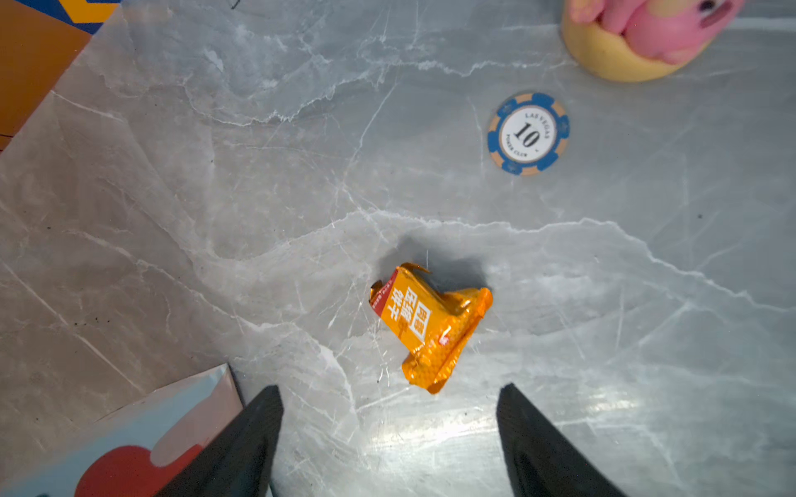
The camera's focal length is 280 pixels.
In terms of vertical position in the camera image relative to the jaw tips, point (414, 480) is further down.
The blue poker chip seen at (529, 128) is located 5.7 inches from the end effector's fingertips.
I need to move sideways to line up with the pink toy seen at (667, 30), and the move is 4.3 inches to the right.
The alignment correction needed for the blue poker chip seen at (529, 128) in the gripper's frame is 3.1 inches to the right and 2.8 inches up.
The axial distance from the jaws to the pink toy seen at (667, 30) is 2.7 inches.
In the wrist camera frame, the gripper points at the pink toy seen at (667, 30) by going up.
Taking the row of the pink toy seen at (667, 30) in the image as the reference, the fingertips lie below it.
